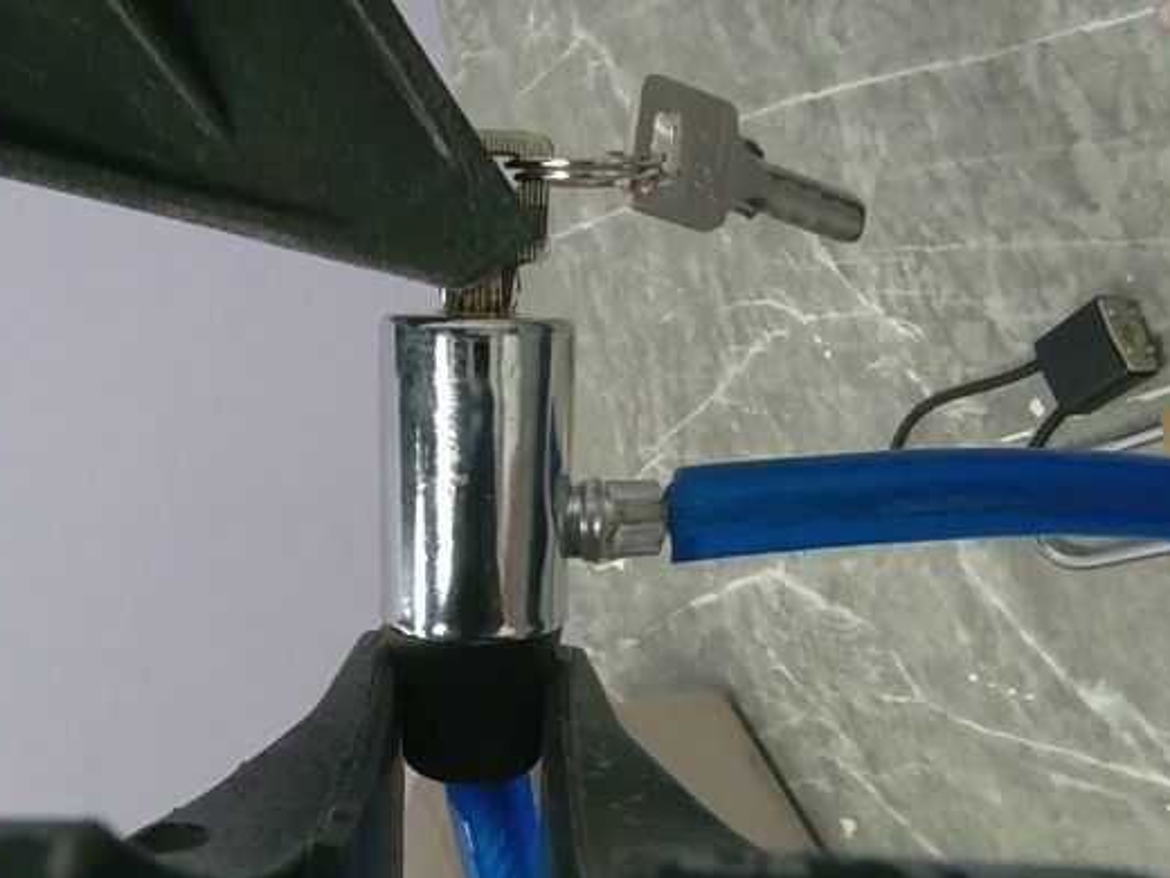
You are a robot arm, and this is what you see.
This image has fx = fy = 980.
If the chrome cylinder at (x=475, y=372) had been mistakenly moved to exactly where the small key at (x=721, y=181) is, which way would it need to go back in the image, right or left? left
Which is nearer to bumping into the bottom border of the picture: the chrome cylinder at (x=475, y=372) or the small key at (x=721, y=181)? the chrome cylinder
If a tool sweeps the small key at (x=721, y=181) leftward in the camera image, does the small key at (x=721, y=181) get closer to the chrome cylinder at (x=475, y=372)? yes
